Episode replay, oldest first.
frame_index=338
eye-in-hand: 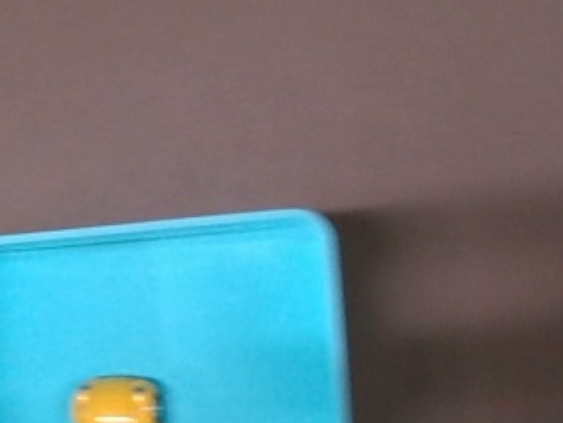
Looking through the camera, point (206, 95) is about 0.42 m away.
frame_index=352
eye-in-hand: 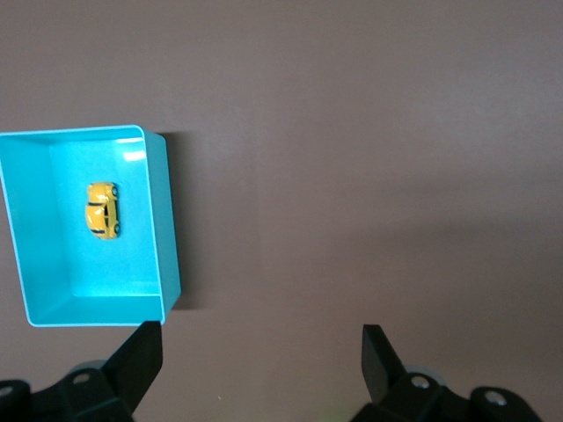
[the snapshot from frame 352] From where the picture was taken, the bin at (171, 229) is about 0.62 m away.
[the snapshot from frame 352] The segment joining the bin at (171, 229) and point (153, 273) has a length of 0.11 m.
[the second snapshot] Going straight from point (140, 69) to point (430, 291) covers 0.65 m.
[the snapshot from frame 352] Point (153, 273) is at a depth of 0.65 m.
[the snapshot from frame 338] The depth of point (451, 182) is 0.41 m.
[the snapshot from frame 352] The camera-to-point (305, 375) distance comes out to 0.67 m.
